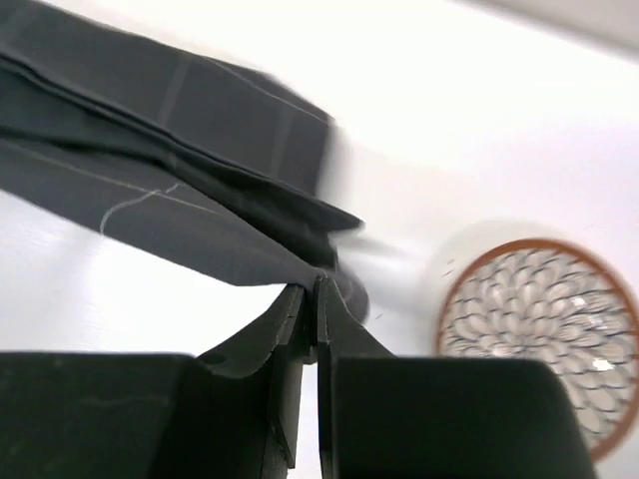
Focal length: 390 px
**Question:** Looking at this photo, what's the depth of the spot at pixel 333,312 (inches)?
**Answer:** 4.2

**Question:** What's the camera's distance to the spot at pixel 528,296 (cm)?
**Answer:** 39.1

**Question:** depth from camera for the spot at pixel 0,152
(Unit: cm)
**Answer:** 32.0

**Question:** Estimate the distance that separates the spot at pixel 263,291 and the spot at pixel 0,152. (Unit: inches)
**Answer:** 9.7

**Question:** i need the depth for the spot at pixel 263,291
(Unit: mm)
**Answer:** 352

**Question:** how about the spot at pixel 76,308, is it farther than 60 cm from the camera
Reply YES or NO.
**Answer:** NO.

